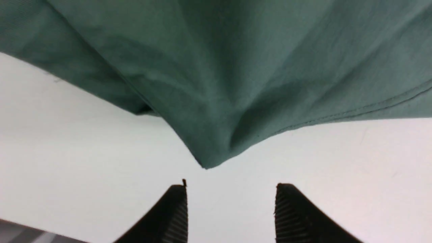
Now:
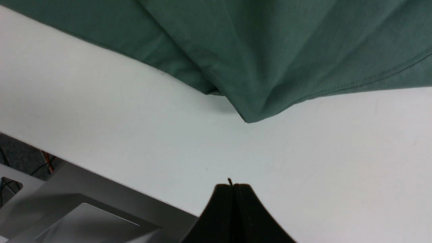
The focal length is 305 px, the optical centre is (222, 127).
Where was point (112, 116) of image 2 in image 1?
out of view
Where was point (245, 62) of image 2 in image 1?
[201, 74]
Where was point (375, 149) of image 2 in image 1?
[355, 179]
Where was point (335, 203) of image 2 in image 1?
hidden
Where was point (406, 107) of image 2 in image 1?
[400, 135]
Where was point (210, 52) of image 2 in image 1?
[140, 52]
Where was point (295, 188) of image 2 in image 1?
[257, 223]
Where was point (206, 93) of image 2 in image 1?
[134, 113]
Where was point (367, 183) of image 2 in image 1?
[339, 215]
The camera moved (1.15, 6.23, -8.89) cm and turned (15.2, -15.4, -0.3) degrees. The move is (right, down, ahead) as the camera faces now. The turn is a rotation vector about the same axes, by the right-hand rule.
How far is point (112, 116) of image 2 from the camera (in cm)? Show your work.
In image 1: out of view, so can't triangulate
Depth ≈ 27.3 cm
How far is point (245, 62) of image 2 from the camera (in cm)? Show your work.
In image 1: (201, 74)
Lens distortion: small
With the camera's turn undone = (201, 74) rotated by (-15.2, 15.4, 0.3) degrees = (284, 156)
Disparity in y = 156 − 62 = 94 px
Pixels from centre = 156 − 127 = 29 px
Depth = (focal length × move down − pixels from centre × move ahead) / disparity = (305 × 6.23 − 29 × (-8.89)) / 94 = (1900.15 − (-257.81)) / 94 = 2157.96 / 94 = 23.0 cm
